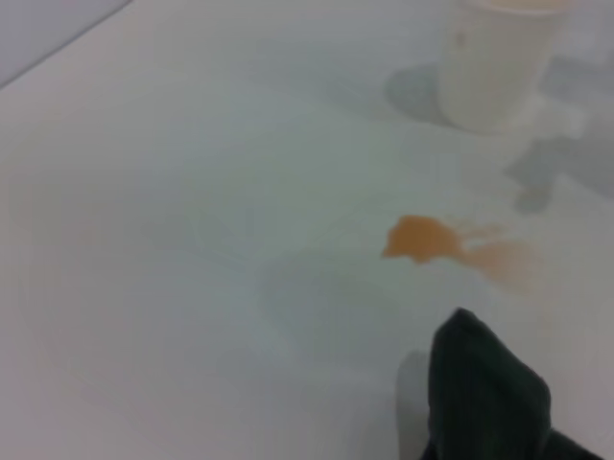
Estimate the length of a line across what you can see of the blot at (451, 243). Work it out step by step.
Physical size: about 6.8 cm
Opposite edges: (393, 228), (530, 265)
Apparent size = sqrt((530 - 393)^2 + (265 - 228)^2) = 142 px
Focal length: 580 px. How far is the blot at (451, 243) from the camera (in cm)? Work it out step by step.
Distance from the camera = focal length * physical size / apparent size = 580 * 6.8 / 142 = 27.8 cm
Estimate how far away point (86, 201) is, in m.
0.310
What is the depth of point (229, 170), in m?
0.330
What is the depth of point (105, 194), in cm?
31.5
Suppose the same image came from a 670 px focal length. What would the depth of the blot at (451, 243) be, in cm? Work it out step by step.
Distance from the camera = focal length * physical size / apparent size = 670 * 6.8 / 142 = 32.1 cm
